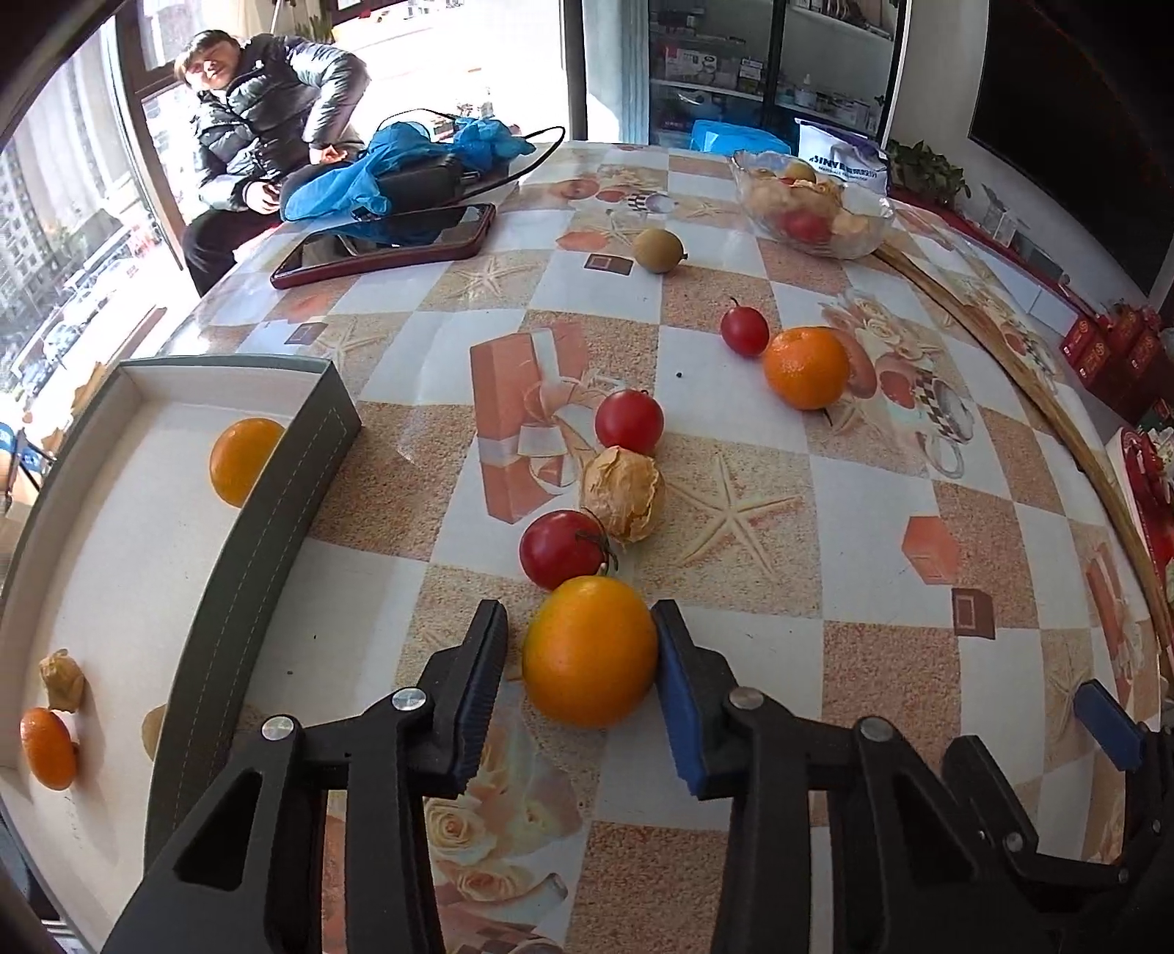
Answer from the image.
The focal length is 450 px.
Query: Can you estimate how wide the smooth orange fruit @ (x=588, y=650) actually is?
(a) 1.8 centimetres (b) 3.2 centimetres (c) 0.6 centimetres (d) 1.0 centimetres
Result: b
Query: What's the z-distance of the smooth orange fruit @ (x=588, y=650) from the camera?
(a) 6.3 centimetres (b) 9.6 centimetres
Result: b
